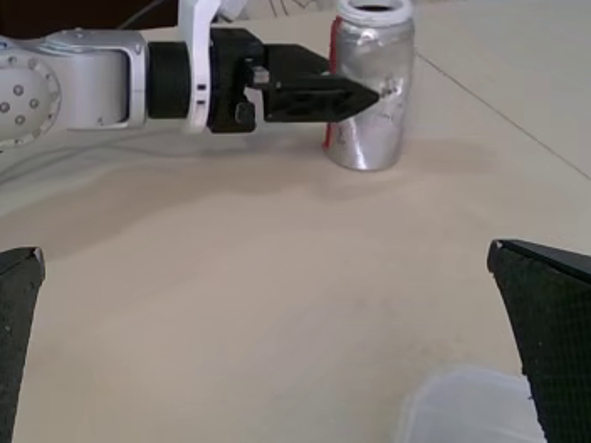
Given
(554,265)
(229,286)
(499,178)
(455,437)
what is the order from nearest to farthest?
1. (554,265)
2. (455,437)
3. (229,286)
4. (499,178)

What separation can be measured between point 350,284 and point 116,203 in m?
0.155

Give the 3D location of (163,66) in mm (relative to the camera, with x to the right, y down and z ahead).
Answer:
(-76, -90, 372)

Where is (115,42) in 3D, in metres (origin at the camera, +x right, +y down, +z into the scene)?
(-0.102, -0.101, 0.361)

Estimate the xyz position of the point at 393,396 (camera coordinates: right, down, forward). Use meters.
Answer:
(0.041, 0.075, 0.292)

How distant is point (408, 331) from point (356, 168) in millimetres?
155

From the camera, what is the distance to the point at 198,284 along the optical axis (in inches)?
13.58

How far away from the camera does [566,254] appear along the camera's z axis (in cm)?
9.4

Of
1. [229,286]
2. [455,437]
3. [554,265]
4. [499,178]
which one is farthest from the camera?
[499,178]

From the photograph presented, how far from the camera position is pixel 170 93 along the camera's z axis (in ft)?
1.235

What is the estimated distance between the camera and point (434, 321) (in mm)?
333

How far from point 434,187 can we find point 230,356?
0.650 ft

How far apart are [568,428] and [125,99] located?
0.332m

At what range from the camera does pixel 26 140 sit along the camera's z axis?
0.350 meters

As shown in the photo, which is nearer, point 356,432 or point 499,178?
point 356,432

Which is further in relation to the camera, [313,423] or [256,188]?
[256,188]

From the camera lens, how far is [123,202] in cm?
40.6

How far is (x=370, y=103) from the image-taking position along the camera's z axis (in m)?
0.422

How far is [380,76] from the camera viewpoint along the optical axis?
418 mm

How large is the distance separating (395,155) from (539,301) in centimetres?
36.8

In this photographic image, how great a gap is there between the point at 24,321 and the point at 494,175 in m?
0.407

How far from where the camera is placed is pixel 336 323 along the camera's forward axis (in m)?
0.329

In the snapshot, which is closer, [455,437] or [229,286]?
[455,437]
